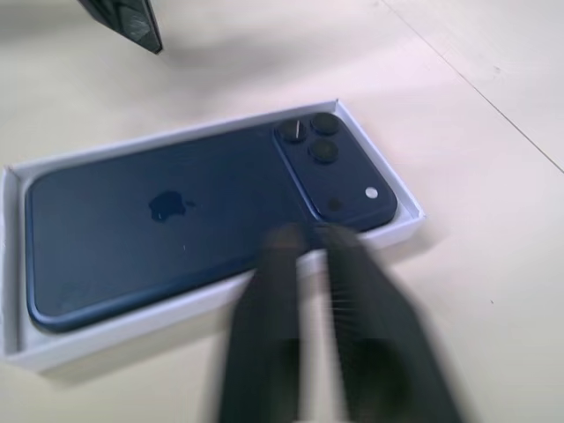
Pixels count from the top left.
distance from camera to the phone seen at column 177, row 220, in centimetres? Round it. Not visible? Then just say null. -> 14
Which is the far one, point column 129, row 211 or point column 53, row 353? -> point column 129, row 211
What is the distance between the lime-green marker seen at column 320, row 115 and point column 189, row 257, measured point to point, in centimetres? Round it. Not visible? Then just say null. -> null
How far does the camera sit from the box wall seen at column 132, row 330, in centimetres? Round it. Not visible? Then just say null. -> 12
